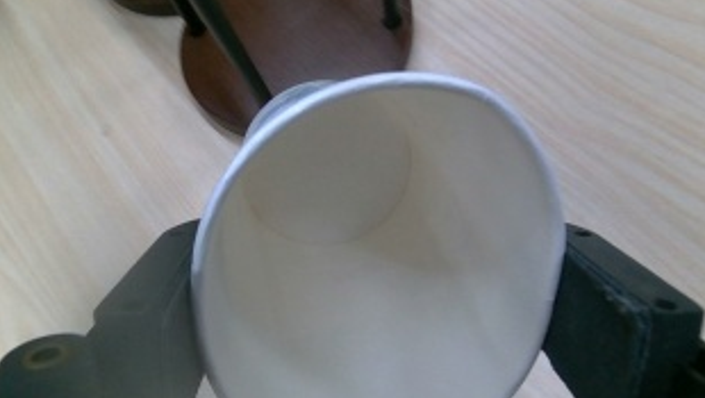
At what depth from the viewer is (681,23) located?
0.673 ft

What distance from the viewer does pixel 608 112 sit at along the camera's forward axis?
196mm

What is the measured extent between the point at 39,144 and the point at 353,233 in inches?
7.10

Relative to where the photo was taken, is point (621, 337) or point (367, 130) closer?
point (621, 337)

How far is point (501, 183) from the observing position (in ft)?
0.30

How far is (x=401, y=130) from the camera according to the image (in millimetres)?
126

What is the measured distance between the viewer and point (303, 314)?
0.371 feet

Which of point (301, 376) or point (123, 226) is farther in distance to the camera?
point (123, 226)

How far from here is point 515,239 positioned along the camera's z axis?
9.4cm

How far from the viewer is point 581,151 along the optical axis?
0.19 metres

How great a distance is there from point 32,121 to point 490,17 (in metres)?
0.23

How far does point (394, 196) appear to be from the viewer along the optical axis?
142 mm

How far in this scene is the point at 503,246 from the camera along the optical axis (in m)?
0.10

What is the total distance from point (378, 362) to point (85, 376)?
0.06 m

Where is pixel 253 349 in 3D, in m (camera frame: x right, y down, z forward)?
(-0.019, 0.028, 0.091)

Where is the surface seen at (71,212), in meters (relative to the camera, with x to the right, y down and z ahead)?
(-0.128, 0.006, 0.218)

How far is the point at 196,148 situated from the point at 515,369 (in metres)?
0.17

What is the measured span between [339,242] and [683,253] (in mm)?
120

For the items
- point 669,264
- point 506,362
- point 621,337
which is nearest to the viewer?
point 621,337

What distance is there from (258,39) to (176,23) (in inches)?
2.21

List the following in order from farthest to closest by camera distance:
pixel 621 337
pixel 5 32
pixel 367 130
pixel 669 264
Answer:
pixel 5 32, pixel 669 264, pixel 367 130, pixel 621 337

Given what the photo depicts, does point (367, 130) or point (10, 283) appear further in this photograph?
point (10, 283)

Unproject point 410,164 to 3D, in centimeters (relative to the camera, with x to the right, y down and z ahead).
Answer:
(1.6, -0.9, 13.5)
